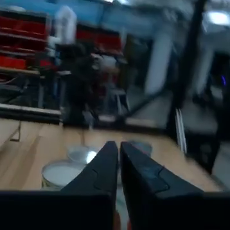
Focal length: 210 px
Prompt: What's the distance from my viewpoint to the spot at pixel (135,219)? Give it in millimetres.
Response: About 79 mm

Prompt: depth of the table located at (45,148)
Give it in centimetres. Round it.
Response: About 55 cm

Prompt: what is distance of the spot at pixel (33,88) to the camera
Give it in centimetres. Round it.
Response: About 308 cm

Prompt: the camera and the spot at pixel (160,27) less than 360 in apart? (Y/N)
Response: Y

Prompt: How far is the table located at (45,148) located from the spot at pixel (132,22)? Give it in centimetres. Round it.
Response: About 382 cm

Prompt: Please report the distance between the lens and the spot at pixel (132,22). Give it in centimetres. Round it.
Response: About 388 cm

